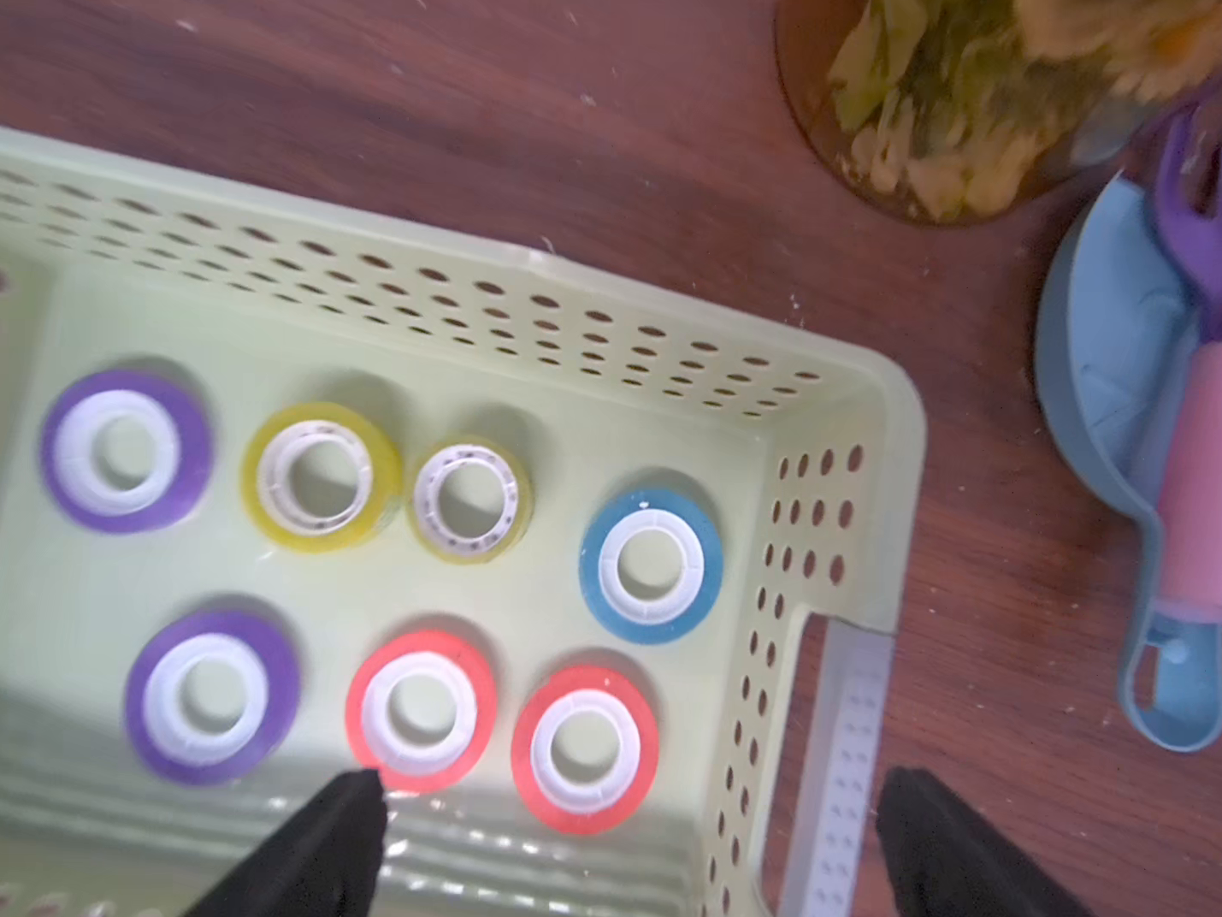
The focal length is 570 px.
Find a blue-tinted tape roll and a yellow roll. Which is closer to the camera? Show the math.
Blue-tinted tape roll: pixel (637, 620), depth: about 22.5 cm
Yellow roll: pixel (301, 428), depth: about 20.5 cm
Comparison: 20.5 < 22.5
Answer: yellow roll
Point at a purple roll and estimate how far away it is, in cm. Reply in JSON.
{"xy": [113, 396], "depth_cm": 20.4}
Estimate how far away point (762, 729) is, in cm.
19.4
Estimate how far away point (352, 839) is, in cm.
8.6
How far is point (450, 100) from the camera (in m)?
0.240
